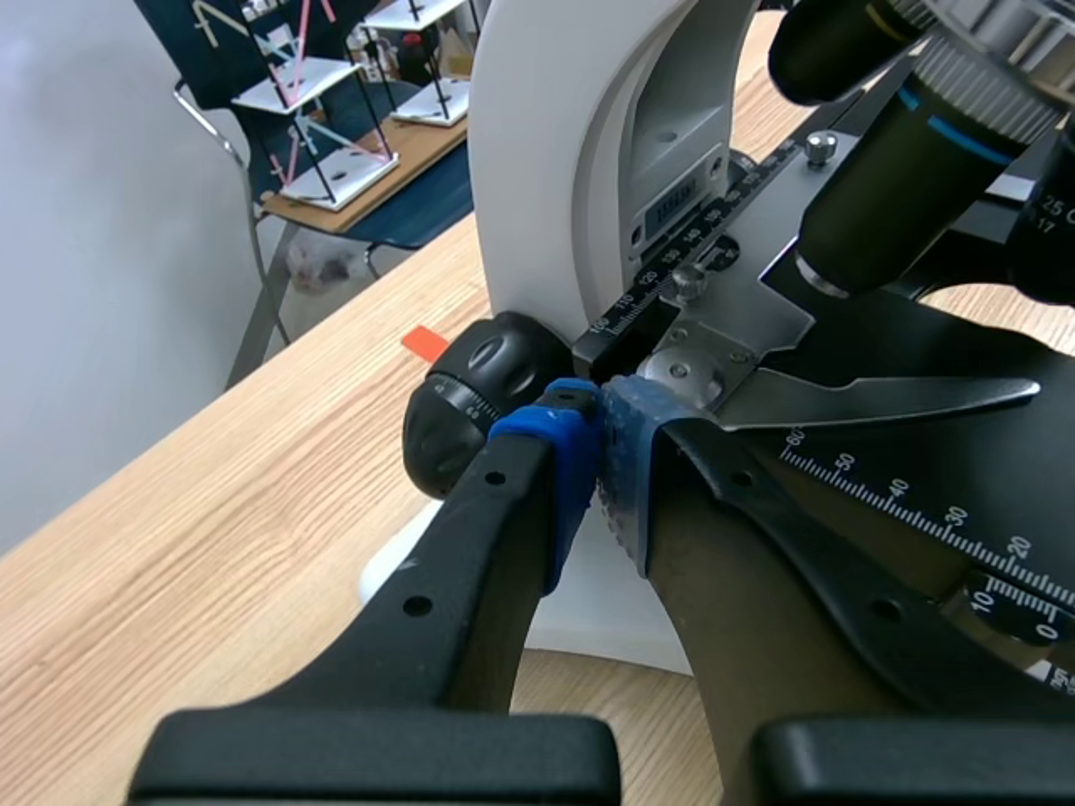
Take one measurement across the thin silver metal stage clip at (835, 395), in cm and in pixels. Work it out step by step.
True size ~ 5.9 cm
Endpoints: (725, 400), (1039, 387)
Size in pixels = sqrt((1039 - 725)**2 + (400 - 387)**2) = 314 px
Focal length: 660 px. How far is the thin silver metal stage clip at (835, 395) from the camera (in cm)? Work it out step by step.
Distance = focal length * true size / size in pixels = 660 * 5.9 / 314 = 12.4 cm
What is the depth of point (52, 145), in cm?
106.4
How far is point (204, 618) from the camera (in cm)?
33.0
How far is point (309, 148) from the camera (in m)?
1.03
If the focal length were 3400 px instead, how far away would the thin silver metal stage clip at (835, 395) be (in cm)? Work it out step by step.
Distance = focal length * true size / size in pixels = 3400 * 5.9 / 314 = 63.9 cm
